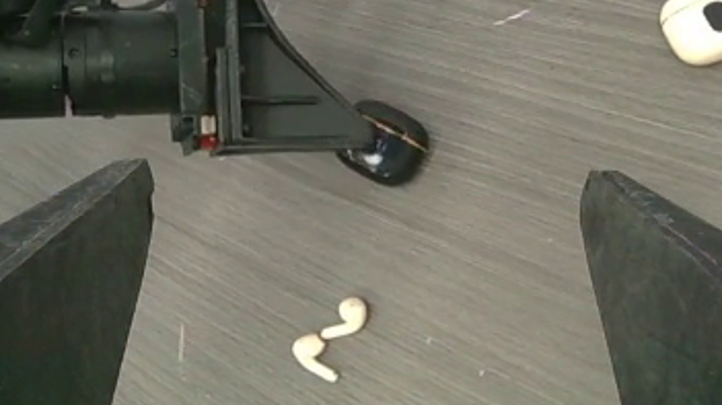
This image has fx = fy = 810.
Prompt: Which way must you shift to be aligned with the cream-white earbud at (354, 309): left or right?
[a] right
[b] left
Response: [b] left

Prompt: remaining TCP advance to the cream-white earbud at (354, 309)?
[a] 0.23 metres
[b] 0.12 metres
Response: [b] 0.12 metres

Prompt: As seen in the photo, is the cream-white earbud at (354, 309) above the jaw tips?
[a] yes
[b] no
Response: [b] no

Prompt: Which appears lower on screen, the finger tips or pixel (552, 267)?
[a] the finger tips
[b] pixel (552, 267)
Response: [b] pixel (552, 267)

